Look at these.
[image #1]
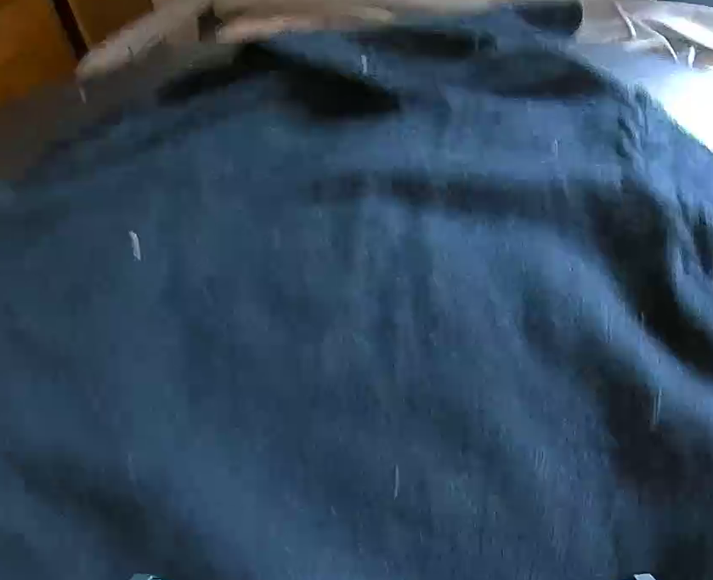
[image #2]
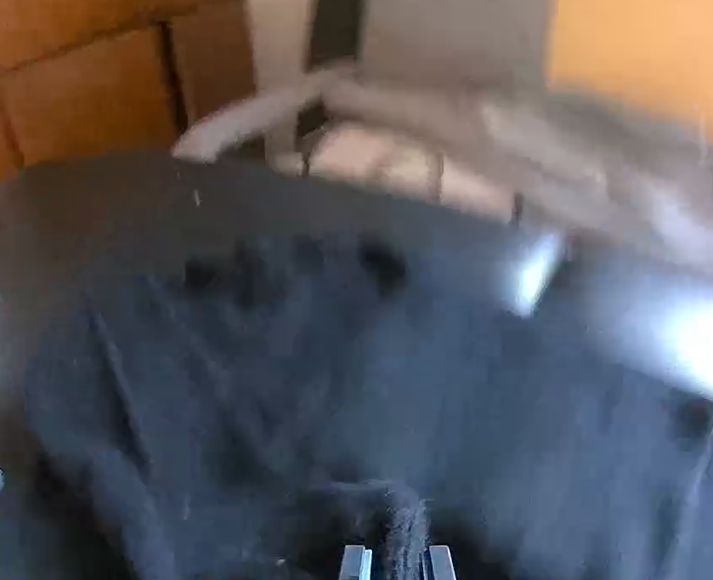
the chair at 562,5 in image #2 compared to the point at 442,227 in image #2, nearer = point at 442,227 in image #2
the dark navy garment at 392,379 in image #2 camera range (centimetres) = 26
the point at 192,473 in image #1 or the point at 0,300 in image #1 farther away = point at 0,300 in image #1
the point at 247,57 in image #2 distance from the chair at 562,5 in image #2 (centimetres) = 97
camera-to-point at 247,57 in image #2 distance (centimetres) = 145
